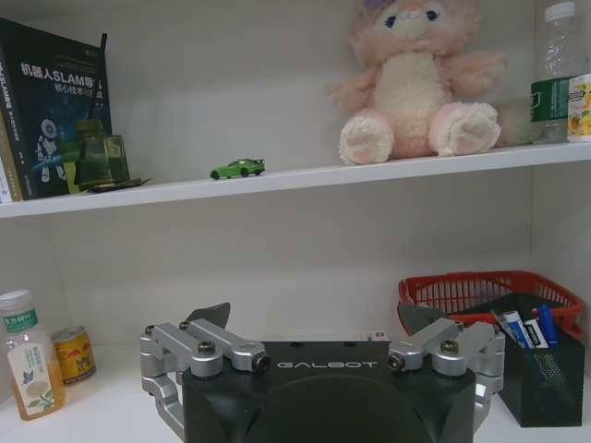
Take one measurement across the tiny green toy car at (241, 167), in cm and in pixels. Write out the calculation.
Physical size: about 7.8 cm
Edge pixels: (211, 172), (264, 165)
Apparent size = sqrt((264 - 211)^2 + (172 - 165)^2) = 53 px
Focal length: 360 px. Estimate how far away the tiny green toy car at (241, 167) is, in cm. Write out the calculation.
Depth = focal length * physical size / apparent size = 360 * 7.8 / 53 = 53.0 cm
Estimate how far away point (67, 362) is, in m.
0.65
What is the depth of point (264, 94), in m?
0.67
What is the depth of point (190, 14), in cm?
64.9
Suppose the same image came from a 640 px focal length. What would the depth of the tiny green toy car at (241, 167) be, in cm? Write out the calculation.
Depth = focal length * physical size / apparent size = 640 * 7.8 / 53 = 94.2 cm
